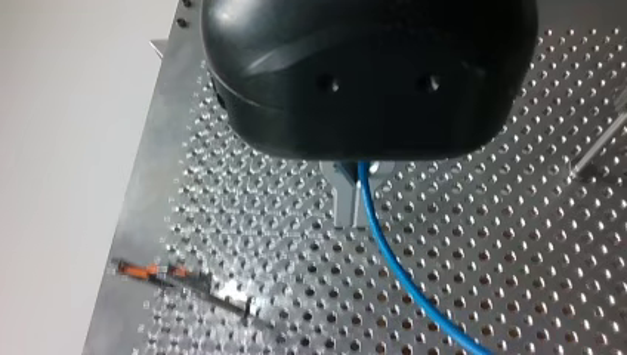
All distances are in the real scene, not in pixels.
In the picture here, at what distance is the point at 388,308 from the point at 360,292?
0.026 metres

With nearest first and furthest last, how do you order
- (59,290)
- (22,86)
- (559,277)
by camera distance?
1. (559,277)
2. (59,290)
3. (22,86)

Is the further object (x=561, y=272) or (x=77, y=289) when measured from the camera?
(x=77, y=289)

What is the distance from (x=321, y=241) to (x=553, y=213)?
19.3 cm

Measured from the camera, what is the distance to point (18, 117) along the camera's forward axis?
20.00 inches

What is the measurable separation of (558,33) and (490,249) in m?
0.234

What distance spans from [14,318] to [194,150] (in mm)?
222

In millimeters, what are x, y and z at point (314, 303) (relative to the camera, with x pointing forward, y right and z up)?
(370, -2, -96)

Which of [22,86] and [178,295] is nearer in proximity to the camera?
[178,295]

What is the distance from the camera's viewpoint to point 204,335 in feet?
1.225

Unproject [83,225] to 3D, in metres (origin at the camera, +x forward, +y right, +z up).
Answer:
(0.438, -0.226, -0.037)

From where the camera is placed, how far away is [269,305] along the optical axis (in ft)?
1.230

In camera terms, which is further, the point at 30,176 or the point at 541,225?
the point at 30,176

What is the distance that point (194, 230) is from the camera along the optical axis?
41.4 centimetres

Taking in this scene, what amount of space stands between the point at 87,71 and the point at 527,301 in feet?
1.686

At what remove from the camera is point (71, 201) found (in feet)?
1.480

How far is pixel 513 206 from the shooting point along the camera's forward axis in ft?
1.242

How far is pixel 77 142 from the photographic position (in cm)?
48.2

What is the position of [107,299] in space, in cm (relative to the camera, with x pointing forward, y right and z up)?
(39.8, -18.5, -9.9)

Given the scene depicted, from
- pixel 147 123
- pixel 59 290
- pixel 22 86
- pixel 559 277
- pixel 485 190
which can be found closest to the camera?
pixel 559 277

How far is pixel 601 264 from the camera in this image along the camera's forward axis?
13.82 inches

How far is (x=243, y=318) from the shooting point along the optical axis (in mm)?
369

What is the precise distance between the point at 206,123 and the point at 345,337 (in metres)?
0.251
